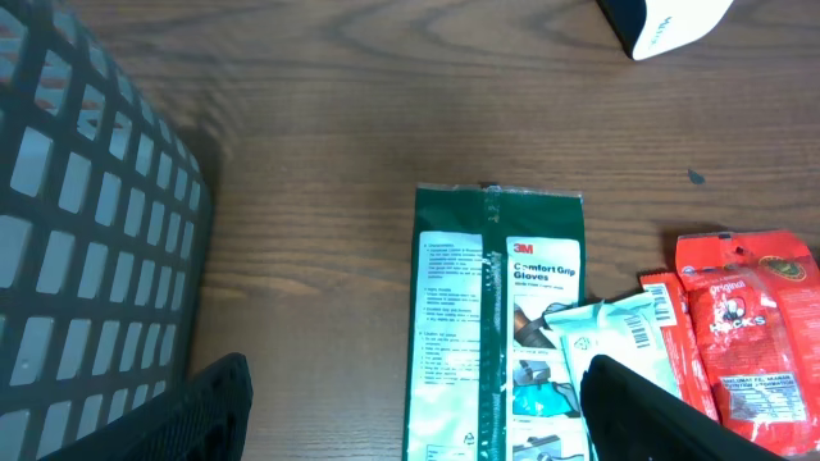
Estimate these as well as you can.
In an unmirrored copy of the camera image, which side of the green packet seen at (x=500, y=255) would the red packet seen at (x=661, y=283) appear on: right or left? Right.
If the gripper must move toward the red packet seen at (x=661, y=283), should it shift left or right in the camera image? Right.
